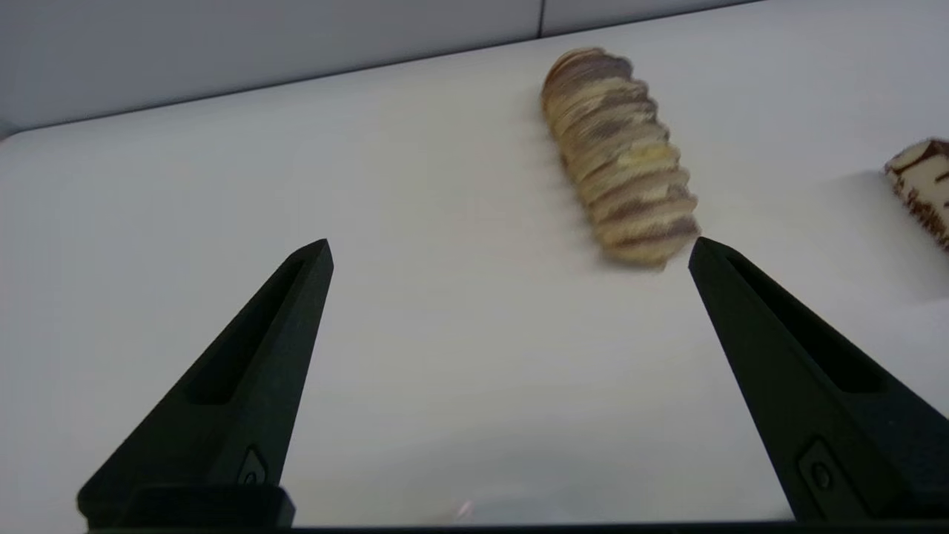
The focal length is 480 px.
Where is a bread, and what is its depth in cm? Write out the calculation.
Pixel: (619, 159)
Opposite edges: (573, 50), (666, 264)
Span in the image = √((666 - 573)² + (264 - 50)²) = 233 px
Real span ≈ 15.1 cm
Depth = focal length · real span / span in the image = 480 · 15.1 / 233 = 31.1 cm
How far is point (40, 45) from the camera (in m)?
0.286
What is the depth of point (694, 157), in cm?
33.3
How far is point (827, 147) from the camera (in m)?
0.333
